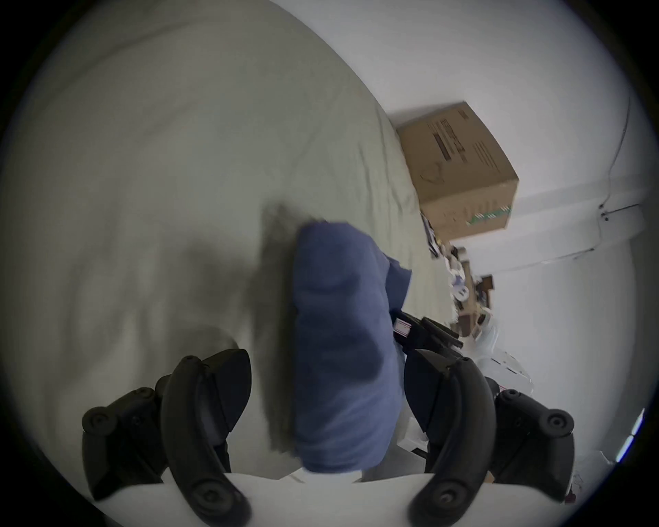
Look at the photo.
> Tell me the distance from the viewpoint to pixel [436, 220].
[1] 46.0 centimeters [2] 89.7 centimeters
[2]
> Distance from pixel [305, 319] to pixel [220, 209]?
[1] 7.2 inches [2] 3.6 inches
[2]
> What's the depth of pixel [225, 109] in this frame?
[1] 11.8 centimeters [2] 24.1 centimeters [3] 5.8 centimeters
[1]
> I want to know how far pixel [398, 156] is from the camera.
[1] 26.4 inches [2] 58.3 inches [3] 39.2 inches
[1]
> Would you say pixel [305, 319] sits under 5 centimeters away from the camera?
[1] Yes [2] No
[2]
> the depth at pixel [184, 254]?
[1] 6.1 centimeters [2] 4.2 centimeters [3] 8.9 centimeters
[3]
